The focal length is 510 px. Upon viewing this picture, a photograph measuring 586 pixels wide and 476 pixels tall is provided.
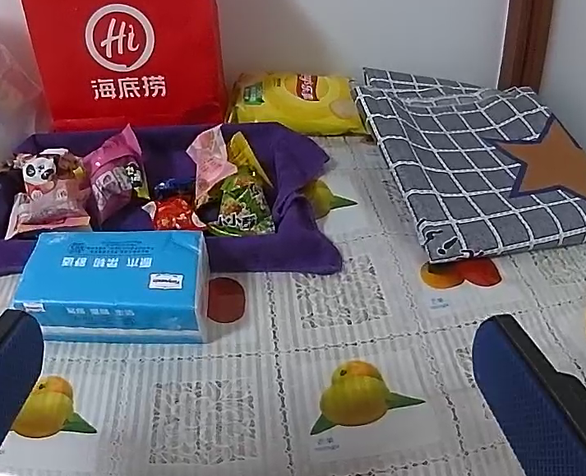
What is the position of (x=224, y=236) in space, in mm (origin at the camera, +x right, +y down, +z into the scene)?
(-62, -1, 458)

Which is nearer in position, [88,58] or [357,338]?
[357,338]

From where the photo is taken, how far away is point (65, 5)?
0.490 metres

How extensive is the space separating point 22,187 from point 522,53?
2.431 ft

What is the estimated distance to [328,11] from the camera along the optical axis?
66.4cm

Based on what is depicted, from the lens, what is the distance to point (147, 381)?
0.387m

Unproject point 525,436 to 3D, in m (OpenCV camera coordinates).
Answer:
(0.046, 0.041, 0.088)

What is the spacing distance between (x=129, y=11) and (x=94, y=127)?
0.168 metres

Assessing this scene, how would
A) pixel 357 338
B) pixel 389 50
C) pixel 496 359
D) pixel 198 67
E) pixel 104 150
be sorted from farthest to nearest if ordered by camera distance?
pixel 389 50
pixel 198 67
pixel 104 150
pixel 357 338
pixel 496 359

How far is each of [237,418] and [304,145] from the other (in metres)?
0.333

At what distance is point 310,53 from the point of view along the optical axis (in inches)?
27.71

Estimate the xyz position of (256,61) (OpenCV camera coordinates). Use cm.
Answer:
(-5.2, -25.5, 70.0)

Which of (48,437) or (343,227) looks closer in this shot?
(48,437)

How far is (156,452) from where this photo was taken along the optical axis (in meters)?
0.337

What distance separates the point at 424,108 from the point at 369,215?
0.224 metres

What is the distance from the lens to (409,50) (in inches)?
28.32

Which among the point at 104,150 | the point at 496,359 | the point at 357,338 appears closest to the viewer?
the point at 496,359

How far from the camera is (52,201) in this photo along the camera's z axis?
17.72 inches

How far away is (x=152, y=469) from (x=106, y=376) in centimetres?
9.6

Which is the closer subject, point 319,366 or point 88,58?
point 319,366

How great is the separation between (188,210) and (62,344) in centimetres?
18.5

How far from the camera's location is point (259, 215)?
1.607ft

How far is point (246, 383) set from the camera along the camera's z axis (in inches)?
15.38
